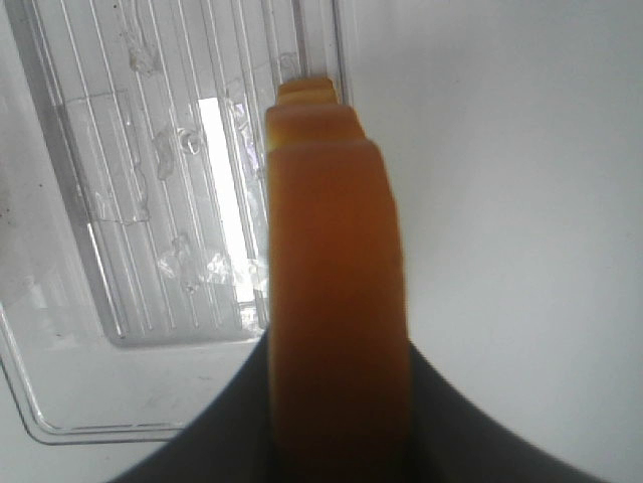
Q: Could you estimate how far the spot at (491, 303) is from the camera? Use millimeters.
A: 206mm.
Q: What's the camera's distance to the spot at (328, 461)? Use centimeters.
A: 7cm.
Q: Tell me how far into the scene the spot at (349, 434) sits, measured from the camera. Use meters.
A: 0.07m.
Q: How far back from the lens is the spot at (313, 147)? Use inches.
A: 3in.
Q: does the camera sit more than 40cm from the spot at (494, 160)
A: Nope.
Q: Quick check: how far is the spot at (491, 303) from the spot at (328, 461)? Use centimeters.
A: 15cm.
